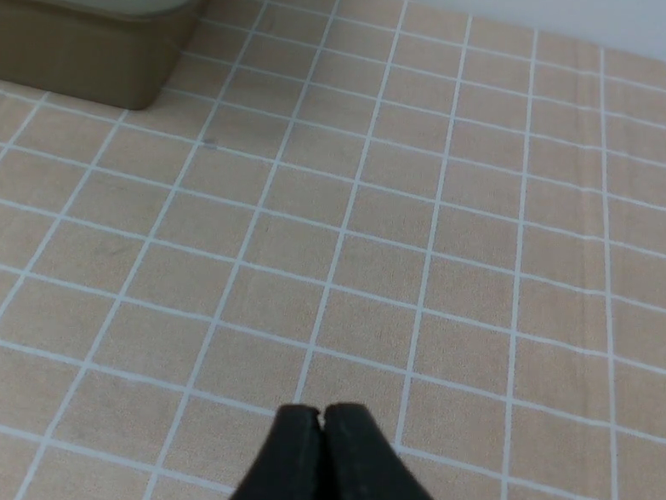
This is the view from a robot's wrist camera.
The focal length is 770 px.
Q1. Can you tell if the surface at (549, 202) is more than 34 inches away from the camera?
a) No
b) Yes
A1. a) No

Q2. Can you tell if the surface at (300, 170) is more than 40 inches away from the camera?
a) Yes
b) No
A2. b) No

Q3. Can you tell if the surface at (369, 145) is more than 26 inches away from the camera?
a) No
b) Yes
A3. a) No

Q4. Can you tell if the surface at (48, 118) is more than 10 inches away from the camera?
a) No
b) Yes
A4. b) Yes

